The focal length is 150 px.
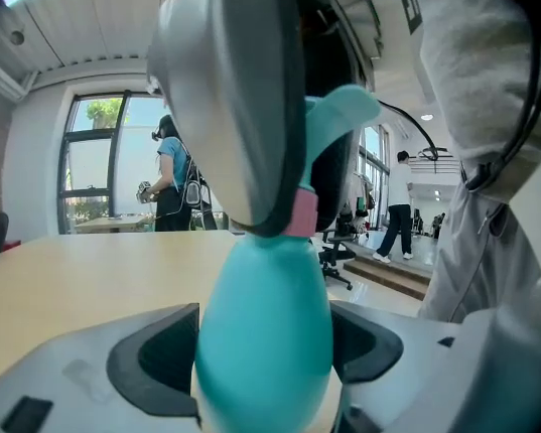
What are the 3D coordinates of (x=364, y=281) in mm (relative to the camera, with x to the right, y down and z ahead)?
(1348, 894, 1888)

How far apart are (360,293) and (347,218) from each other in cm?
204.8

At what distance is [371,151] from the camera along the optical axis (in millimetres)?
4930

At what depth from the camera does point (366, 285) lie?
69.82 inches

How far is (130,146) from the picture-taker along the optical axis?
5.156 ft

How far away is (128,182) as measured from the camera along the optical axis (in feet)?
5.280

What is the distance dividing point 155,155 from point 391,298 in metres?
3.685

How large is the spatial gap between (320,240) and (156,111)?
3033 millimetres

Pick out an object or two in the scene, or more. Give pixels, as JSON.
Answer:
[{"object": "teal spray bottle", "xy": [263, 325]}]

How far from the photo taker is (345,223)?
3.406 m

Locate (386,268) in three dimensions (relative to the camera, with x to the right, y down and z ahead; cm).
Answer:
(180.0, 75.8, 198.3)

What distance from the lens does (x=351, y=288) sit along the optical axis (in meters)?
1.669

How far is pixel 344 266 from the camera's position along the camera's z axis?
231.3 centimetres

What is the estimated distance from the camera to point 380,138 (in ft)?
18.124

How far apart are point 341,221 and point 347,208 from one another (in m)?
0.339
